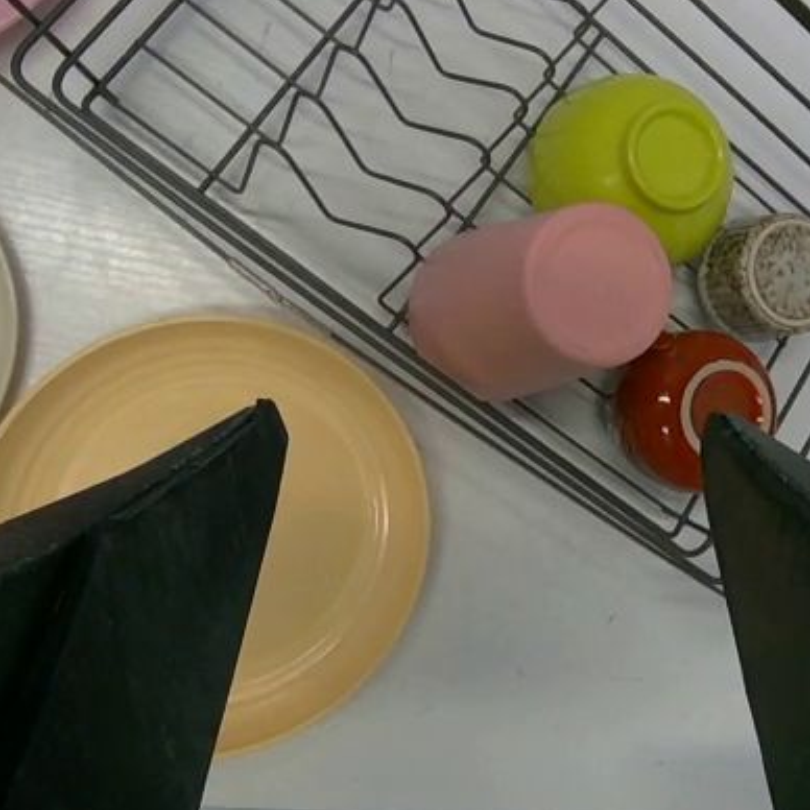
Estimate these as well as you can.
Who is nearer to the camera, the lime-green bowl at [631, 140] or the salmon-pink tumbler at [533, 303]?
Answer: The salmon-pink tumbler
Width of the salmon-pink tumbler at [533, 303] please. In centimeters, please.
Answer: 6 cm
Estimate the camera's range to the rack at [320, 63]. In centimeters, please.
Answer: 42 cm
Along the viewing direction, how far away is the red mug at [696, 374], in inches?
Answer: 15 in
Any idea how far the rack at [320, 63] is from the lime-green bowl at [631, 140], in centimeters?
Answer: 17 cm
